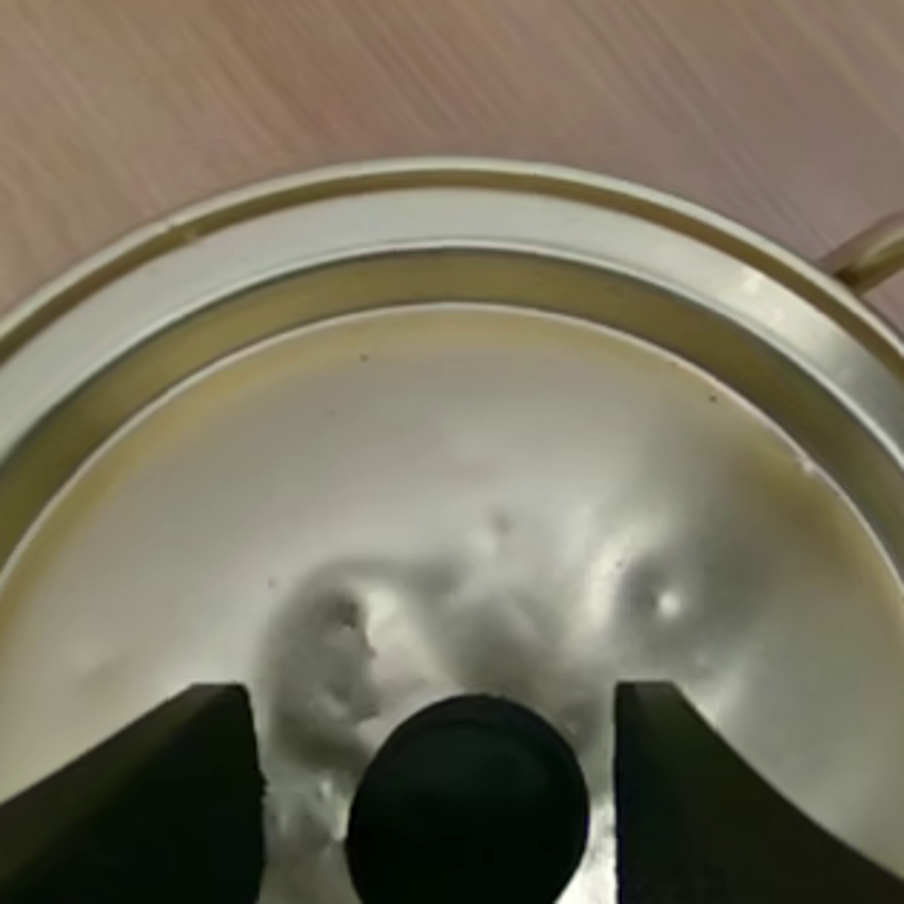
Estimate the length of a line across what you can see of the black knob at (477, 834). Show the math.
Physical size ≈ 2.5 cm
Endpoints: (372, 764), (562, 891)
Apparent size = √((562 − 372)² + (891 − 764)²) = 229 px
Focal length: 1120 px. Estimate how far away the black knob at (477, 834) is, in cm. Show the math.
Distance from the camera = focal length × physical size ÷ apparent size = 1120 × 2.5 ÷ 229 = 12.2 cm
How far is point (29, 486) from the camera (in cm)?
14.6
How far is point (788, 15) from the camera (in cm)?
24.9
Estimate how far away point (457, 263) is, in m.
0.155
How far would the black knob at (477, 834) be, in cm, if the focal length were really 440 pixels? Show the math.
Distance from the camera = focal length × physical size ÷ apparent size = 440 × 2.5 ÷ 229 = 4.8 cm
